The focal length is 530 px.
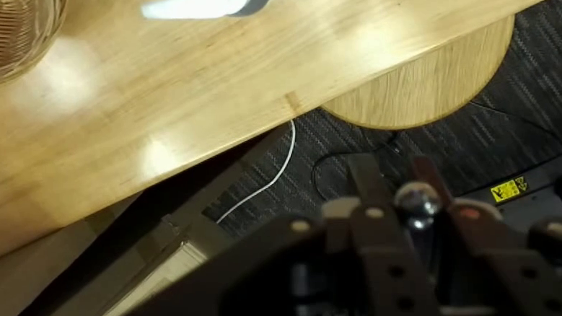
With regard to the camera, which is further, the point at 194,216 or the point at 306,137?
the point at 306,137

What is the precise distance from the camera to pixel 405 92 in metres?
0.812

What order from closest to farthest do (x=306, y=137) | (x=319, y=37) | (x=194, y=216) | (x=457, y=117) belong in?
(x=319, y=37) → (x=194, y=216) → (x=457, y=117) → (x=306, y=137)

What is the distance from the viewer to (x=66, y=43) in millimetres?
502

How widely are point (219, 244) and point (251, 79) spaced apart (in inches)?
45.39

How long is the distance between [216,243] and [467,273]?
150.3cm

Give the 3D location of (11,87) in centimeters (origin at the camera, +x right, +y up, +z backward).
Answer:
(-26.8, 7.0, -53.4)

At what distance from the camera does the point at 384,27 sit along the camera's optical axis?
1.494ft

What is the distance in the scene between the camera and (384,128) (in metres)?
0.836

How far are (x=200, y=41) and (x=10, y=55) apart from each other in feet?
0.515

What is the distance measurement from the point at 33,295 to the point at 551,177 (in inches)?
52.84

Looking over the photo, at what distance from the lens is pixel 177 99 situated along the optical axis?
51.8cm

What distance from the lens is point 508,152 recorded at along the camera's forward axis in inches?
62.99

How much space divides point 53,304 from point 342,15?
1.464ft

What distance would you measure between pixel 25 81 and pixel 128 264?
0.940 ft

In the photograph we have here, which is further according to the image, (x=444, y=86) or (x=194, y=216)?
(x=194, y=216)

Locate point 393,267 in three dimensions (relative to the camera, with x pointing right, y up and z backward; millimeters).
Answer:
(21, -20, -99)

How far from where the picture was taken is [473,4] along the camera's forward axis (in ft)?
1.431

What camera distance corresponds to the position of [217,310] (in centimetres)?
9.5

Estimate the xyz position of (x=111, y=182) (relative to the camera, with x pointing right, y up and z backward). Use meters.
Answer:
(-0.183, -0.026, -0.580)

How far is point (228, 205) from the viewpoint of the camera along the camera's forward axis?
184.1cm

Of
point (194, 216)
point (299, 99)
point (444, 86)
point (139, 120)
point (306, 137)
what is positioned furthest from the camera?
point (306, 137)
